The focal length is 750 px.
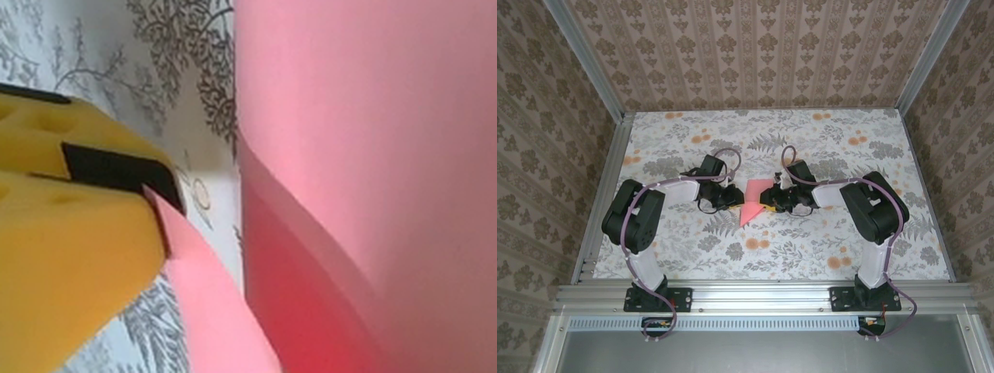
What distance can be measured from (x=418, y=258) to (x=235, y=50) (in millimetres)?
61

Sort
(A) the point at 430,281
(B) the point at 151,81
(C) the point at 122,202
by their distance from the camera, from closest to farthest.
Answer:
1. (A) the point at 430,281
2. (C) the point at 122,202
3. (B) the point at 151,81

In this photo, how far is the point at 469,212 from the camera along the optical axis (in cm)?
8.3

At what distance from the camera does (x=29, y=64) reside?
0.293 m

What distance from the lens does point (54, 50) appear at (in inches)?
10.00

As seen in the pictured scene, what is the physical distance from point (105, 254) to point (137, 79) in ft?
0.223

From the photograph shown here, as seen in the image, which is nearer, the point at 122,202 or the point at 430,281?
the point at 430,281

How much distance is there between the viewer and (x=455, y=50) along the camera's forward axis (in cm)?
8.0

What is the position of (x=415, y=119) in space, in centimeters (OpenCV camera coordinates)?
(2.0, -0.8, 8.9)

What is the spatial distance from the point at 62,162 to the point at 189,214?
0.141 ft

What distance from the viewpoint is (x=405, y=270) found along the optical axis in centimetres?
9.5

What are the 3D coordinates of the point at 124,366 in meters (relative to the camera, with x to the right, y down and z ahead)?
(-0.046, 0.068, 0.305)

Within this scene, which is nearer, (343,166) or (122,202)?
(343,166)

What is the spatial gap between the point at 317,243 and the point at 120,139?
5.4cm

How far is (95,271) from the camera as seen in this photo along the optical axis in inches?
5.17

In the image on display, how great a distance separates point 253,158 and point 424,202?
5.0 centimetres

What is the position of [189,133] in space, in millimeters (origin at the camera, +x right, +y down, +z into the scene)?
(-13, -12, 169)

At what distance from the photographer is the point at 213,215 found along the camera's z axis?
6.77 inches

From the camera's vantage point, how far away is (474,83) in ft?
0.257

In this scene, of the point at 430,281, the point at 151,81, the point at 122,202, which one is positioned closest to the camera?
the point at 430,281

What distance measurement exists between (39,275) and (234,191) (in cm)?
4.5

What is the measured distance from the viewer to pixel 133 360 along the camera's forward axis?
28.5cm
